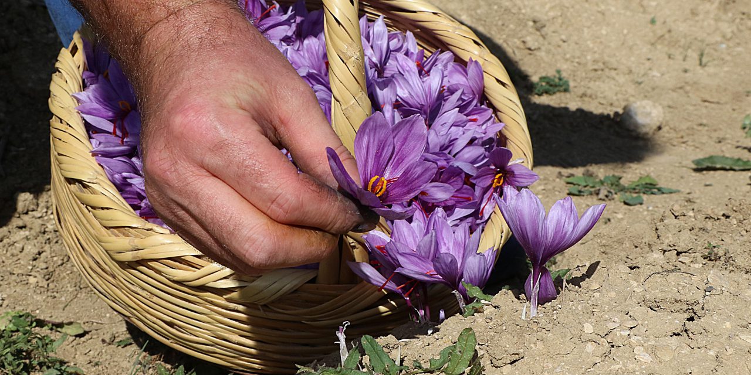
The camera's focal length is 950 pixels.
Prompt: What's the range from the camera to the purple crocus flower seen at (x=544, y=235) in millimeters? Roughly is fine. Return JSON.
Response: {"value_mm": 464}

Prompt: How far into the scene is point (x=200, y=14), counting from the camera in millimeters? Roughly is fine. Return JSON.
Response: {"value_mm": 480}

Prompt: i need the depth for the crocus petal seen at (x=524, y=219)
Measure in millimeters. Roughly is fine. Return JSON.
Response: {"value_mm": 466}

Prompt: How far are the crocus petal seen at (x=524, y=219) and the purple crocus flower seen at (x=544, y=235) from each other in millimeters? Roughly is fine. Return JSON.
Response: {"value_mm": 13}

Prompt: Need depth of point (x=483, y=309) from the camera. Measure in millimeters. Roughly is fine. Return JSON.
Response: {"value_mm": 484}

